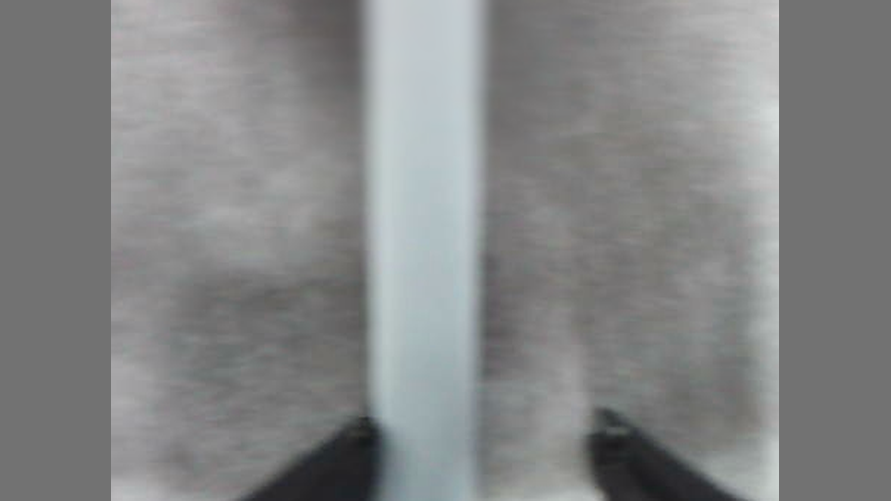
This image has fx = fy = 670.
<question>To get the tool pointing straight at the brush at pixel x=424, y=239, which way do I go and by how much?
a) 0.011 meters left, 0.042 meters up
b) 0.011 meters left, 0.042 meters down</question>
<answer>a) 0.011 meters left, 0.042 meters up</answer>
